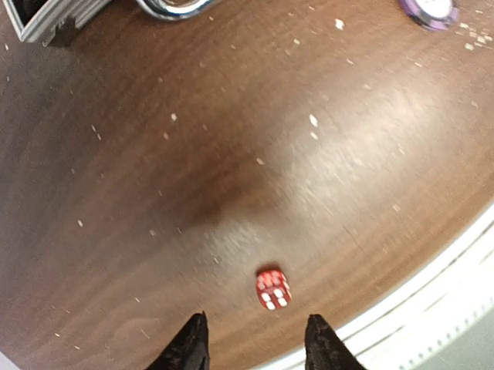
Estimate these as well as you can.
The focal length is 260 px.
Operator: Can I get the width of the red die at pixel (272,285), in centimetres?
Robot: roughly 1.7 cm
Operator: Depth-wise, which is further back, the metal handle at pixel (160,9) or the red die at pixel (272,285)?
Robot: The red die, it's more distant.
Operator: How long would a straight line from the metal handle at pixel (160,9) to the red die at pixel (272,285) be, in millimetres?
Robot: It's about 148 mm.
